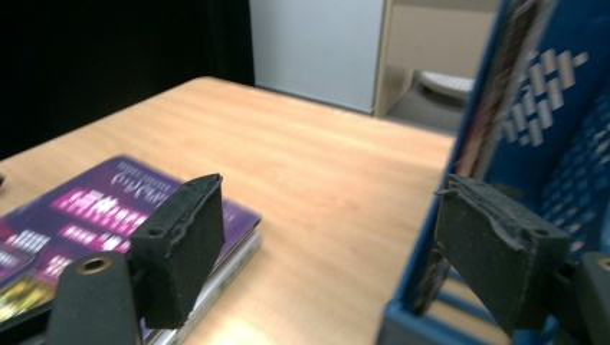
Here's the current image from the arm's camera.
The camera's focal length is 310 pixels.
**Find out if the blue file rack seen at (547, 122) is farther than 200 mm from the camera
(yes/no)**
yes

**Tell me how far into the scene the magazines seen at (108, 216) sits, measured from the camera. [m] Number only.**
0.262

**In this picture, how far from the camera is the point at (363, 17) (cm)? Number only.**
136.0

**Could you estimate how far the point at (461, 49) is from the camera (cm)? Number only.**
122.4

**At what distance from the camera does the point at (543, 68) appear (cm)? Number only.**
26.1

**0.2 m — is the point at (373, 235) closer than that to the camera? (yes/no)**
no

